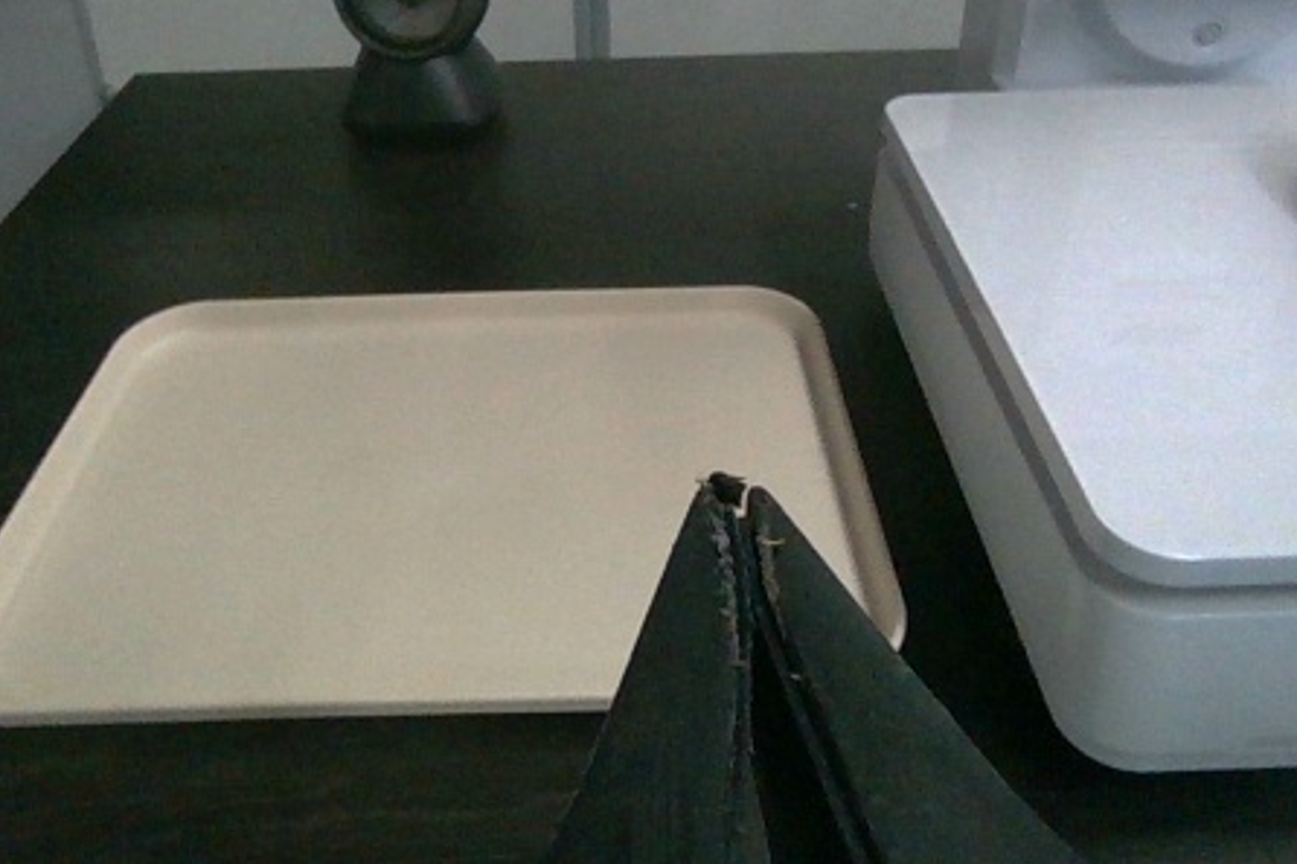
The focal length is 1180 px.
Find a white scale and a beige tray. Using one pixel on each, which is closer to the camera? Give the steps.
White scale: at (1240, 606), depth ≈ 28.9 cm
Beige tray: at (321, 504), depth ≈ 43.2 cm
Comparison: 28.9 < 43.2
Closer: white scale
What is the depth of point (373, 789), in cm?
33.5
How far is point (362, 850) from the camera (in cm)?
32.0
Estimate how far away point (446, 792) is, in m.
0.333
